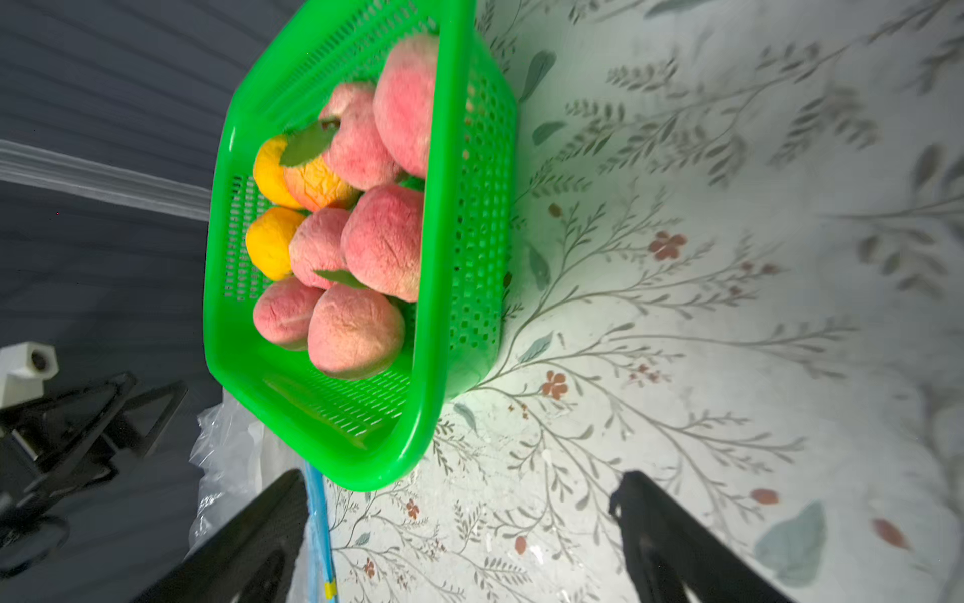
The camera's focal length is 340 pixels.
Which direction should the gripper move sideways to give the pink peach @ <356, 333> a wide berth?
Right

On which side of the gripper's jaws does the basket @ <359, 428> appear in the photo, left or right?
Left

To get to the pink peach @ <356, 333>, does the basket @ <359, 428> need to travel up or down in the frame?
Up

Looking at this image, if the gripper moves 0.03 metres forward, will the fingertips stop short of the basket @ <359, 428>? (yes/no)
Yes

